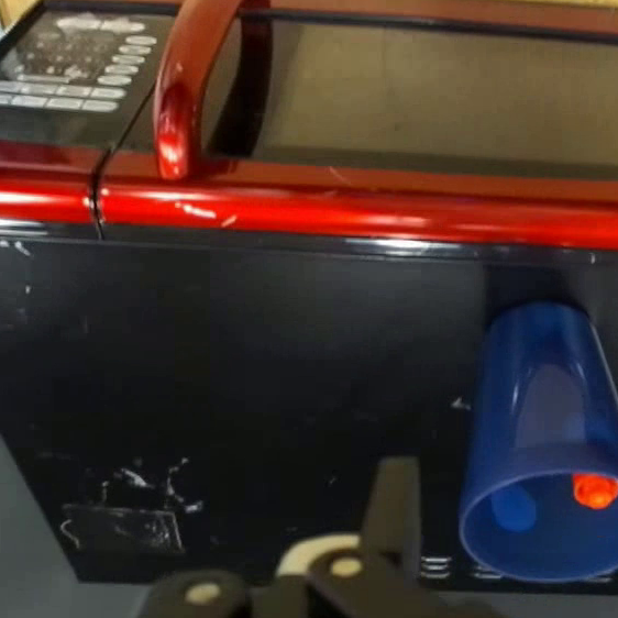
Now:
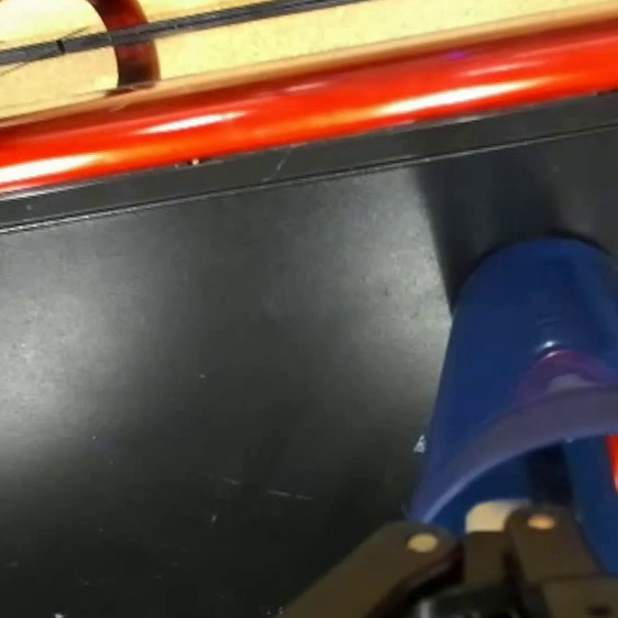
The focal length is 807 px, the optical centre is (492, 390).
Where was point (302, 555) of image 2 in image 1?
[360, 451]
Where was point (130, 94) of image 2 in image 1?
[336, 180]
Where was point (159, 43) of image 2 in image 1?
[278, 24]
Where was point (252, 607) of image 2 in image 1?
[316, 475]
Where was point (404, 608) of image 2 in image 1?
on the gripper
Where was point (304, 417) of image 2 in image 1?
[390, 377]
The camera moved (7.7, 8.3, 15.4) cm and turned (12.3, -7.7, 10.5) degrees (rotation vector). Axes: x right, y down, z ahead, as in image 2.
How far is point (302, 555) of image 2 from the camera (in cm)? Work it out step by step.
Same point in image 1: (360, 451)
Lens distortion: small
Corrected for the turn = (360, 451) rotated by (-12.3, 7.7, -10.5) degrees = (496, 642)
Parallax in x = 496 - 302 = 194 px
Pixels from centre = 496 - 492 = 4 px
Depth = (focal length * move right - pixels from centre * move ahead) / parallax = (807 * 7.7 - 4 * 15.4) / 194 = (6213.9 - 61.6) / 194 = 6152.3 / 194 = 31.7 cm
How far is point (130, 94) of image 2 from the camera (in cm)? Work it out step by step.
Same point in image 1: (336, 180)
Lens distortion: small
Corrected for the turn = (336, 180) rotated by (-12.3, 7.7, -10.5) degrees = (431, 380)
Parallax in x = 431 - 130 = 301 px
Pixels from centre = 431 - 492 = -61 px
Depth = (focal length * move right - pixels from centre * move ahead) / parallax = (807 * 7.7 - (-61) * 15.4) / 301 = (6213.9 - (-939.4)) / 301 = 7153.3 / 301 = 23.8 cm
